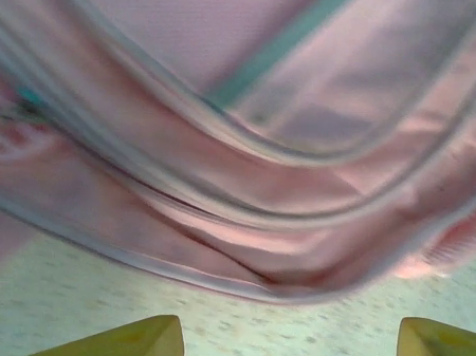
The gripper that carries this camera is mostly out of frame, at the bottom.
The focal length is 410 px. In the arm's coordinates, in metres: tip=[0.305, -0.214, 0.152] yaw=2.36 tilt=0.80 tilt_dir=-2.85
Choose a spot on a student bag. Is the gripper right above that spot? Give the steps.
Student bag: at (294, 94)
Spot straight below the gripper: (172, 302)
Gap right in the picture: about 0.024 m
Gap up in the picture: about 0.084 m
Picture right, in the arm's axes = (cos(yaw), sin(yaw)) = (cos(2.36), sin(2.36)) = (-0.710, 0.704)
Picture up, in the arm's axes = (-sin(yaw), cos(yaw)) = (-0.704, -0.710)
Move = gap right * picture right + gap up * picture up = 0.024 * (-0.710, 0.704) + 0.084 * (-0.704, -0.710) = (-0.076, -0.043) m
Goal = tip + move = (0.305, -0.214) + (-0.076, -0.043) = (0.229, -0.257) m
Length of the move = sqrt((-0.076)^2 + (-0.043)^2) = 0.087 m
Lined up (within 0.02 m)? 0.087 >= 0.02, so no
